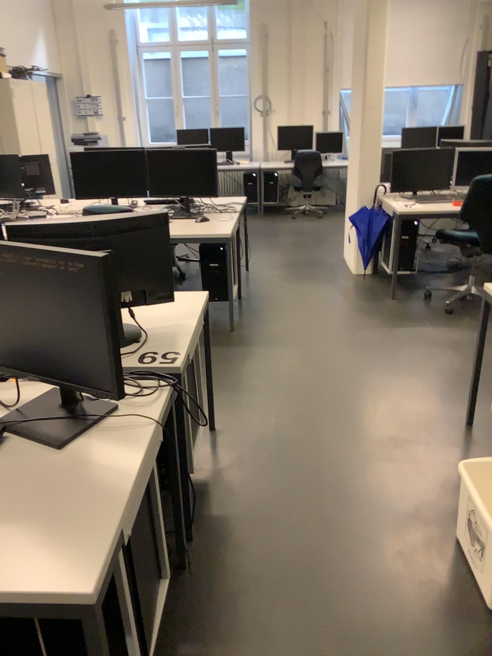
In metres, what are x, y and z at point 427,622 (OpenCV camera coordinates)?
(0.57, 0.94, 1.68)

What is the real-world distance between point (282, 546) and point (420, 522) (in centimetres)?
54

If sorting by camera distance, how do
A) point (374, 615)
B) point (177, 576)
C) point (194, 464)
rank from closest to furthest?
1. point (374, 615)
2. point (177, 576)
3. point (194, 464)

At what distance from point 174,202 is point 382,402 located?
2320 millimetres

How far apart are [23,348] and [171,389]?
1.67 feet

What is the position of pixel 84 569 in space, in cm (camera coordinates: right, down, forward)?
(-29, 45, 99)

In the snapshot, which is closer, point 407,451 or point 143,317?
point 143,317

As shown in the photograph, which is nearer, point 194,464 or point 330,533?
point 330,533

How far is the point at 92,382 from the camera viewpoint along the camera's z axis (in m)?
1.33

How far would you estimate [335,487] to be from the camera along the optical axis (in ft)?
7.55

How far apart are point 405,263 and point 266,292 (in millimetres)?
1229

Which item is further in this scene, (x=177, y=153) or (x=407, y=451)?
(x=177, y=153)

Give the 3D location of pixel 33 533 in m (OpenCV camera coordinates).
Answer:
(-0.42, 0.42, 1.08)

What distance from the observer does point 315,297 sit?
4652 mm

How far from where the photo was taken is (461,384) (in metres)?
3.09

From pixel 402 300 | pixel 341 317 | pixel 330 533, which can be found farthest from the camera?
pixel 402 300

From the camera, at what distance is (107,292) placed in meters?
1.26

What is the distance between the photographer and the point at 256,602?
177 cm

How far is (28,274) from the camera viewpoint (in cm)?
133

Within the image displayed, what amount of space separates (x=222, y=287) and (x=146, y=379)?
2.46m

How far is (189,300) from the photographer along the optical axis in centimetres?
238

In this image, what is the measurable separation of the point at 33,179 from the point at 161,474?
3333 millimetres

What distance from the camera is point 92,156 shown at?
4.21 metres
